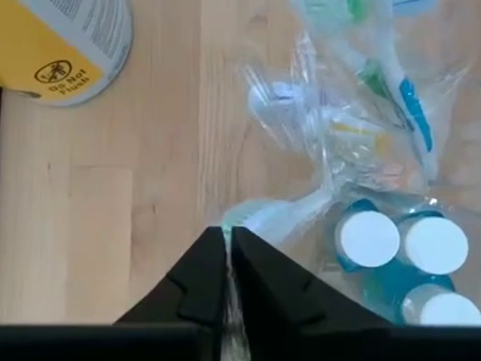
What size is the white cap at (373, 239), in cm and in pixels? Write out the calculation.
Physical size: about 2.4 cm
Edges: (337, 239), (399, 239)
Size in pixels = 399 - 337 = 62 px
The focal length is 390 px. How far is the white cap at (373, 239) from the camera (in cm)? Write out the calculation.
Depth = focal length * physical size / size in pixels = 390 * 2.4 / 62 = 15.1 cm
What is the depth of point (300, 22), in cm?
26.5
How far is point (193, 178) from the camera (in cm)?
27.1
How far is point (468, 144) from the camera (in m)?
0.238
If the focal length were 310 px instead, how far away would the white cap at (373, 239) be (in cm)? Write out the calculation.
Depth = focal length * physical size / size in pixels = 310 * 2.4 / 62 = 12.0 cm
